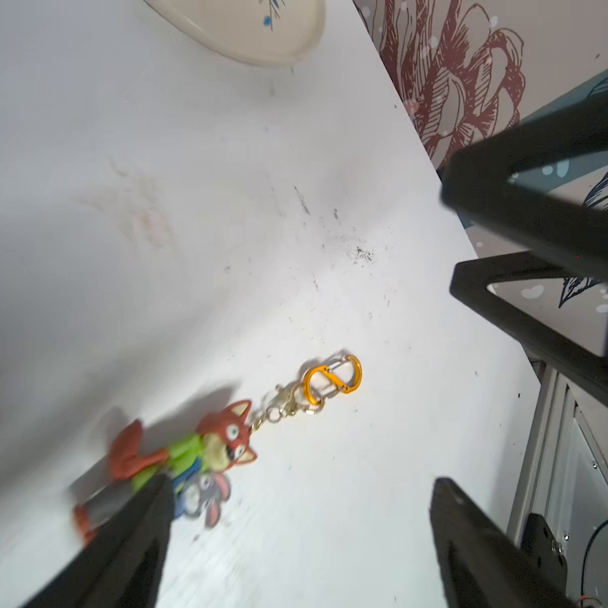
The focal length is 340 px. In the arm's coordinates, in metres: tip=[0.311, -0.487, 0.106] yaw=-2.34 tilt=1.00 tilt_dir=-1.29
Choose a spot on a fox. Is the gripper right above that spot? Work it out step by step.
Fox: pixel (215, 447)
Where the gripper would land: (199, 468)
Error right in the picture ≈ 0.005 m
Error up in the picture ≈ 0.008 m
Picture right, in the arm's axes = (cos(yaw), sin(yaw)) = (cos(-2.34), sin(-2.34)) = (-0.696, -0.718)
Picture up, in the arm's axes = (-sin(yaw), cos(yaw)) = (0.718, -0.696)
Move = error right × picture right + error up × picture up = 0.005 × (-0.696, -0.718) + 0.008 × (0.718, -0.696) = (0.002, -0.009) m
New position = tip + move = (0.311, -0.487) + (0.002, -0.009) = (0.313, -0.496) m
Distance to move = √(0.002² + (-0.009)²) = 0.009 m
Lined up (within 0.02 m)? 0.009 < 0.02, so yes
